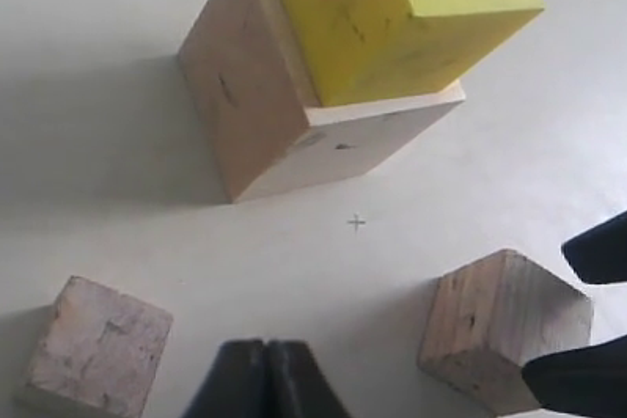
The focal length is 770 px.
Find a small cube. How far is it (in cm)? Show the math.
Location: (90, 373)
Edge pixels: (45, 337), (152, 377)
Span in pixels = √((152 − 45)² + (377 − 337)²) = 114 px
Actual span ≈ 3.8 cm
Depth = focal length × actual span / span in pixels = 770 × 3.8 / 114 = 25.7 cm
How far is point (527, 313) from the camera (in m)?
0.328
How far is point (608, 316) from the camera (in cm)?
41.4
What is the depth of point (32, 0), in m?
0.345
